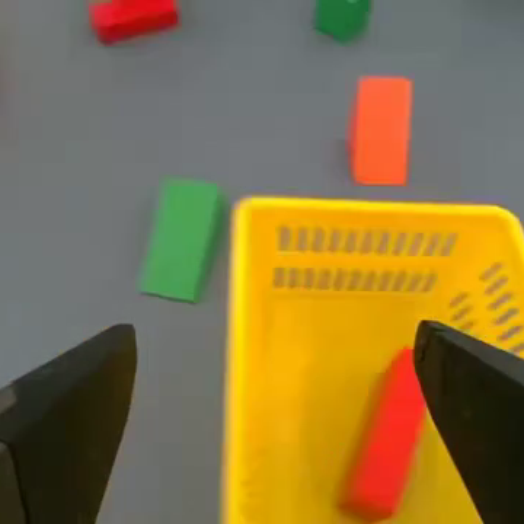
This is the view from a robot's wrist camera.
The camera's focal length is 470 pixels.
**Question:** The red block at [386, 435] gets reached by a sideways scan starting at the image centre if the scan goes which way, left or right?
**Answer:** right

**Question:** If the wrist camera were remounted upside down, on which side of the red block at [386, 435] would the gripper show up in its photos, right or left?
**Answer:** right

